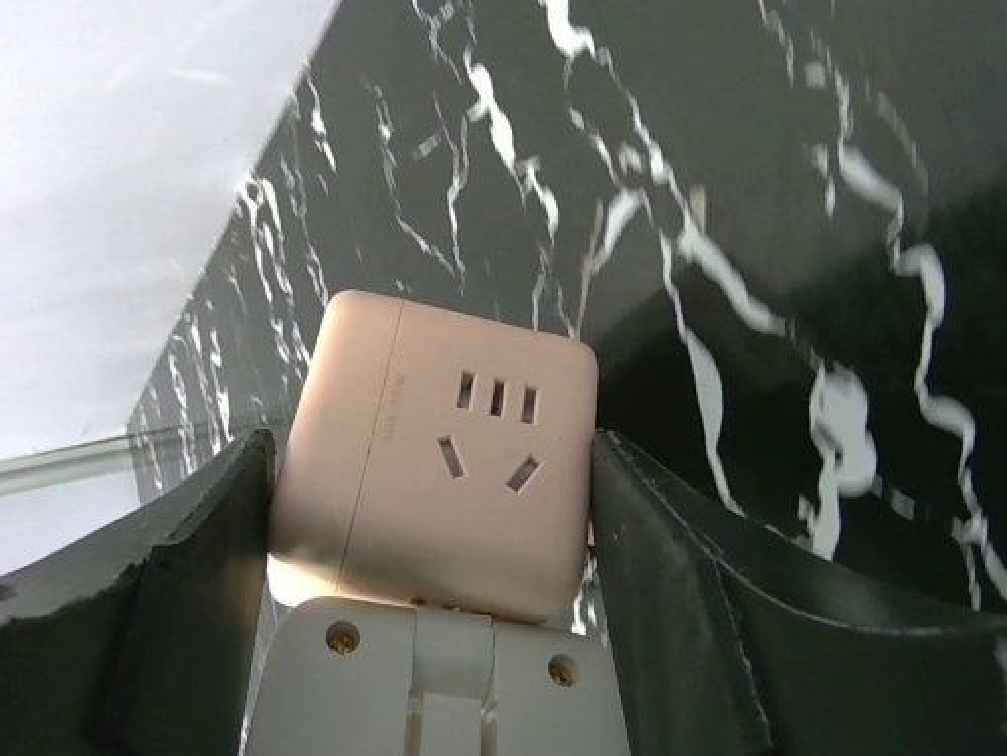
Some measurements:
1. will need to grip the white plug @ (x=432, y=485), how wide is it
In inches, please.
2.1
